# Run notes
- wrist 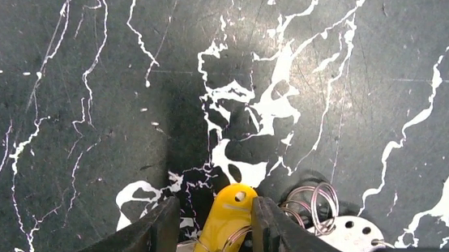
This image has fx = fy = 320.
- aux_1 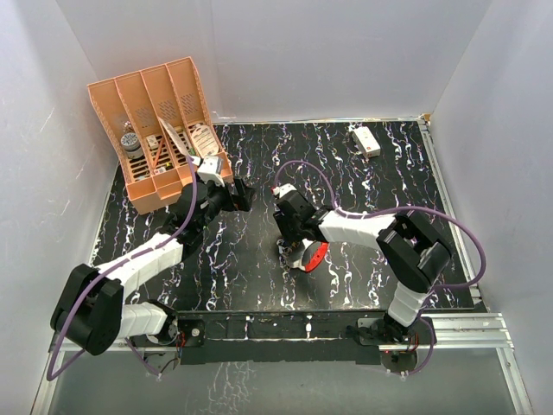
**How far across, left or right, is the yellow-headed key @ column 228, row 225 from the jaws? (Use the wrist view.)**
0.6 cm to the right, more or less.

